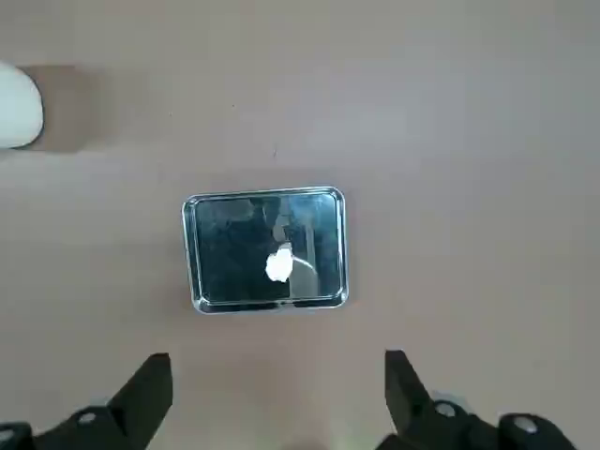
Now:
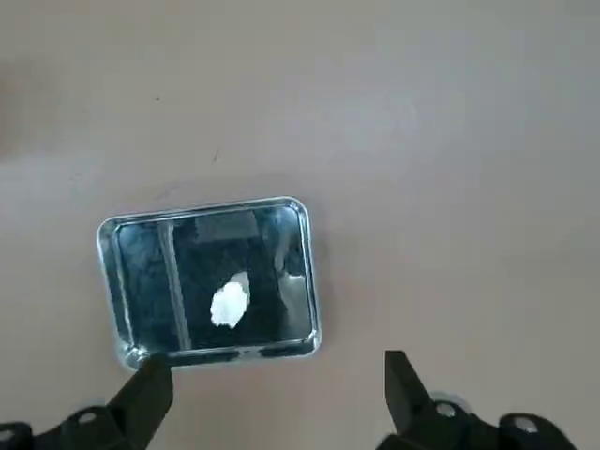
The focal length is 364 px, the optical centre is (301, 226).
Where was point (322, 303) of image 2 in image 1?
[348, 267]
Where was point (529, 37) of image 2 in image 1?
[512, 75]
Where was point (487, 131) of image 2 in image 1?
[478, 144]
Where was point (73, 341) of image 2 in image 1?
[153, 291]
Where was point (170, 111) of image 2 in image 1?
[240, 116]
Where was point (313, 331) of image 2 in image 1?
[341, 288]
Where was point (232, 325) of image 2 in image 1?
[282, 280]
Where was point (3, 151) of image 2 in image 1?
[107, 141]
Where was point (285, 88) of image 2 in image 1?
[330, 103]
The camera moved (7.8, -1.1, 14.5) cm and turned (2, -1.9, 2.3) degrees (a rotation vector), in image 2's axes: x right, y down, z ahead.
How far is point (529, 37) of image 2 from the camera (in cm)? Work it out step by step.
Match in image 1: (512, 75)
Lens distortion: small
With the camera's turn undone = (512, 75) rotated by (-2, 1.9, -2.3) degrees = (519, 78)
Parallax in y = 78 - 37 = 41 px
Pixels from centre = 78 - 226 = -148 px
Depth = (focal length * move down - pixels from centre * move ahead) / parallax = (364 * (-1.1) - (-148) * 14.5) / 41 = (-400.4 - (-2146)) / 41 = 1745.6 / 41 = 42.6 cm
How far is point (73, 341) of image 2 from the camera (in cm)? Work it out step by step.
Match in image 1: (153, 291)
Lens distortion: small
With the camera's turn undone = (153, 291) rotated by (-2, 1.9, -2.3) degrees = (169, 309)
Parallax in x = 169 - 73 = 96 px
Pixels from centre = 169 - 301 = -132 px
Depth = (focal length * move right - pixels from centre * move ahead) / parallax = (364 * 7.8 - (-132) * 14.5) / 96 = (2839.2 - (-1914)) / 96 = 4753.2 / 96 = 49.5 cm
